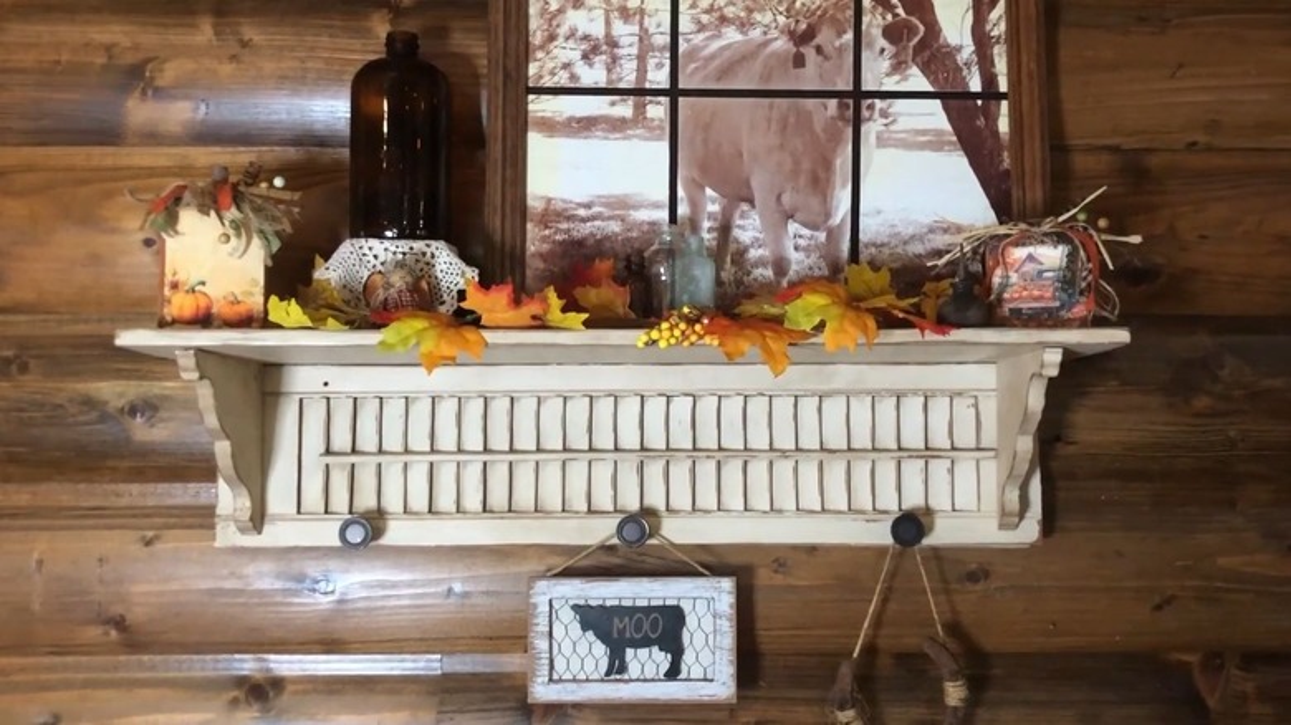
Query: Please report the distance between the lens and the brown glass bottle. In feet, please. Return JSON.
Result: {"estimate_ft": 5.8}
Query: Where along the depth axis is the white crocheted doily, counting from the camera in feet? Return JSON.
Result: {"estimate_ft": 5.6}
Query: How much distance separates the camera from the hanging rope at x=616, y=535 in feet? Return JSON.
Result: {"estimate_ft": 5.9}
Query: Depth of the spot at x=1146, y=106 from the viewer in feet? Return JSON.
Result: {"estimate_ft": 6.2}
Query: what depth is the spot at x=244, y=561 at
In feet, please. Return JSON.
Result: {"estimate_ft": 6.0}
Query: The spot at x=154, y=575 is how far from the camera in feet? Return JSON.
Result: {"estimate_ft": 6.0}
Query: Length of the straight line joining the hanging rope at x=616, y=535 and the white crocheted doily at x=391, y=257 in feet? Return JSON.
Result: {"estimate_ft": 1.2}
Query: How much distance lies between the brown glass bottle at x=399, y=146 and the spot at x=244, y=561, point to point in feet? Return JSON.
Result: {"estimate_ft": 1.5}
